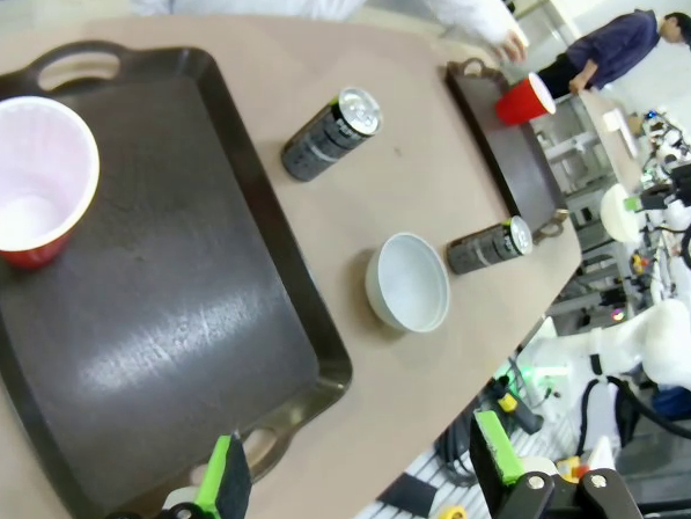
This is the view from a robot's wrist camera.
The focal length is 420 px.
Prompt: Need depth of the point at 236,372 from the camera.
[A] 13.6 in
[B] 28.1 in
Response: [A] 13.6 in

Prompt: Need depth of the point at 318,459 from the camera.
[A] 14.7 in
[B] 9.1 in
Response: [A] 14.7 in

Prompt: Need depth of the point at 633,147 from the camera.
[A] 57.0 in
[B] 92.2 in
Response: [B] 92.2 in

Prompt: Need depth of the point at 26,406 from the camera.
[A] 1.4 in
[B] 8.8 in
[C] 2.6 in
[D] 4.7 in
Response: [B] 8.8 in

Prompt: Need depth of the point at 176,399 from the camera.
[A] 35.7 in
[B] 7.0 in
[C] 20.8 in
[D] 12.1 in
Response: [D] 12.1 in

Prompt: Need depth of the point at 190,229 from the camera.
[A] 8.3 in
[B] 13.9 in
Response: [B] 13.9 in

Prompt: Work out how far the point at 633,475 is from the camera's viewpoint.
[A] 80.6 in
[B] 114.2 in
Response: [B] 114.2 in

Prompt: Distance of the point at 190,229 relative to the point at 633,475?
[A] 597.6 in
[B] 319.3 in
[C] 170.6 in
Response: [C] 170.6 in

